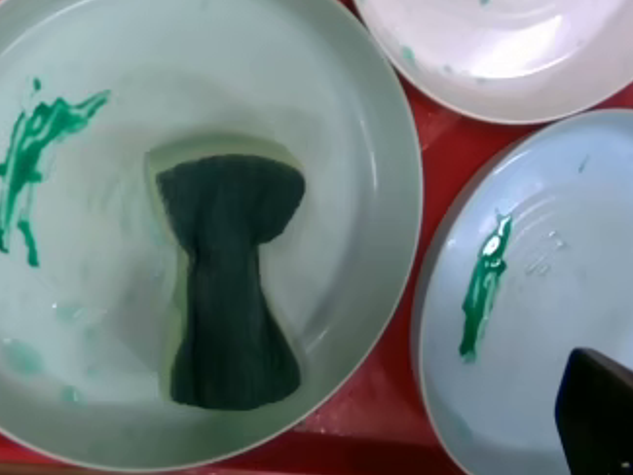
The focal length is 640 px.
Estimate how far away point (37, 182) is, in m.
0.219
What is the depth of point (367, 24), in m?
0.234
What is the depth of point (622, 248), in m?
0.312
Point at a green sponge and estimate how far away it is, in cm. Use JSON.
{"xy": [224, 180], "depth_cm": 20.5}
